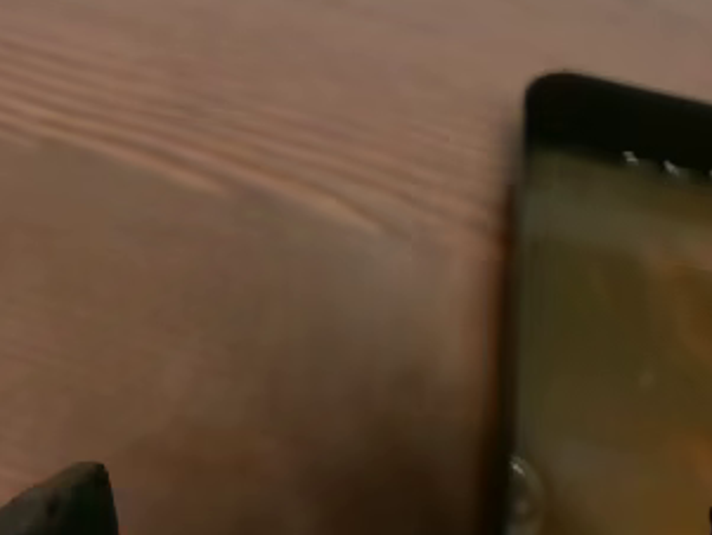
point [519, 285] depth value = 25.8 cm
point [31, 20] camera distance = 35.6 cm
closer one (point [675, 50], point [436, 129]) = point [436, 129]
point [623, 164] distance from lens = 33.0 cm
